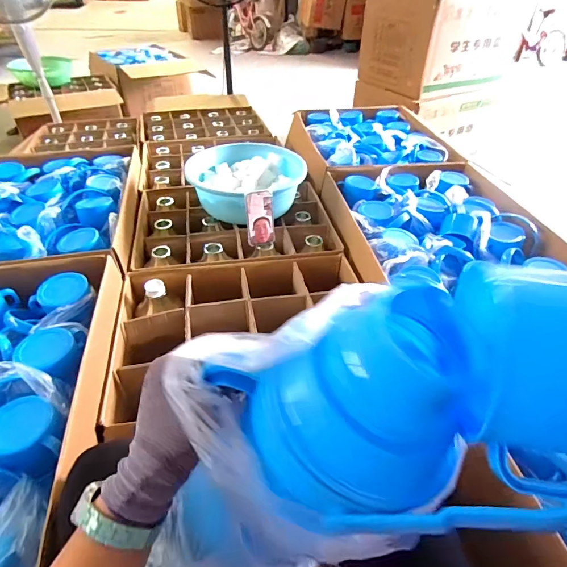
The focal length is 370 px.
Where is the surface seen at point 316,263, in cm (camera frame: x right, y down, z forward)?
(9.8, -5.8, 110.2)

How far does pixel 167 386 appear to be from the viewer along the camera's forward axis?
10.74 inches

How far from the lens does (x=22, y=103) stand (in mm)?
2171

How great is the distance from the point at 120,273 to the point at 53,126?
1.394 m

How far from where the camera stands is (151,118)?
76.07 inches

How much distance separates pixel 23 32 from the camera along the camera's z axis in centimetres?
175.8

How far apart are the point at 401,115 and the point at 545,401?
6.348ft

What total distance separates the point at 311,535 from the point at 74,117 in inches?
101.68

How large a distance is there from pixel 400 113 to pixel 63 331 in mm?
1800

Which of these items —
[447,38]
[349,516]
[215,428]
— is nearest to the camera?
[349,516]

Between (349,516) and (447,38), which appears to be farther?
(447,38)

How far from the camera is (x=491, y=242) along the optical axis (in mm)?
1029

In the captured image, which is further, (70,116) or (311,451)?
(70,116)

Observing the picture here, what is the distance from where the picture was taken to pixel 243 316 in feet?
2.990

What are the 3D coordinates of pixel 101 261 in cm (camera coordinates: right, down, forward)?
(-42.9, -5.3, 88.0)

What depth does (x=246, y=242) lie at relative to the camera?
1.107 m

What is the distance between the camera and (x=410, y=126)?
5.698 ft

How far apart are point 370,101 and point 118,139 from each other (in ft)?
4.986

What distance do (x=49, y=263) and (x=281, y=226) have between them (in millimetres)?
621

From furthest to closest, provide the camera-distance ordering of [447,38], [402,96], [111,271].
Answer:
[402,96] → [447,38] → [111,271]

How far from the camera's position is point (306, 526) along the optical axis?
0.255 m

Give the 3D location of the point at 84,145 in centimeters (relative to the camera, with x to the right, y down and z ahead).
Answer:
(-89.0, -61.8, 167.1)

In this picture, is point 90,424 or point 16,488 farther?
point 90,424
